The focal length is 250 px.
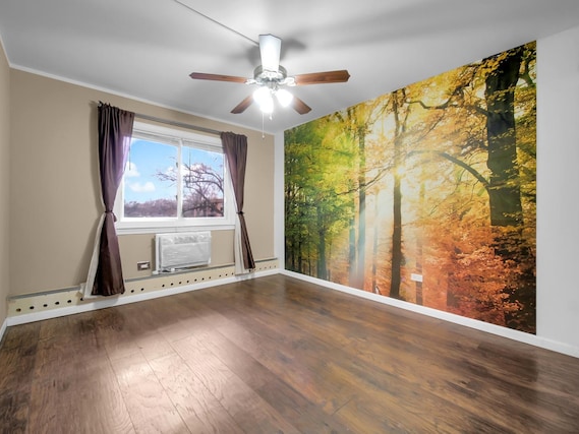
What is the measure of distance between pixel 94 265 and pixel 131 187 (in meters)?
1.02

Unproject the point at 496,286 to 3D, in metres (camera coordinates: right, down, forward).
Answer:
(1.87, 0.63, 2.37)

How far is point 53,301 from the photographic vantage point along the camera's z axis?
2.44 m

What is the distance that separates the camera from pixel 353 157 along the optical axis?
11.4ft

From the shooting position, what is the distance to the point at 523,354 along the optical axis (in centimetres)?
206

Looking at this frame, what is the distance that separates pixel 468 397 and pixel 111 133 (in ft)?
13.0

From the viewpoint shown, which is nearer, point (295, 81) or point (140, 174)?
point (295, 81)

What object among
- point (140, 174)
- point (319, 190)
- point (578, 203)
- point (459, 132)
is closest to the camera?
point (578, 203)

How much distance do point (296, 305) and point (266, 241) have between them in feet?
5.55

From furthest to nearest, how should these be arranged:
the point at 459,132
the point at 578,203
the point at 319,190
the point at 319,190 → the point at 459,132 → the point at 578,203

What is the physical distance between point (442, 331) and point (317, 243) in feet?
6.30

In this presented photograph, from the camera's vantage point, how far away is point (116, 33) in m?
1.92

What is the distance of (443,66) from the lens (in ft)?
8.39

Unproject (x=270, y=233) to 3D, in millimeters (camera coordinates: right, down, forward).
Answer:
(-377, 296, 4529)

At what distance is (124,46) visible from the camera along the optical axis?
2.08m

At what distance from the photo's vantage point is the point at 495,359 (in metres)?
1.97

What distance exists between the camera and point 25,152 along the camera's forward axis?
2.33m

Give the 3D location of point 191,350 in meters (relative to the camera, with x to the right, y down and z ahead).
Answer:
(-0.80, 1.08, 1.96)

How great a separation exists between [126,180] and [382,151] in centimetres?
323

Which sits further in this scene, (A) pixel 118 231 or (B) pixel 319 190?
(B) pixel 319 190

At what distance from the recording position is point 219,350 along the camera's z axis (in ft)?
6.48

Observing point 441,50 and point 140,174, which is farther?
point 140,174

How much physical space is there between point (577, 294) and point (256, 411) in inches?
99.9
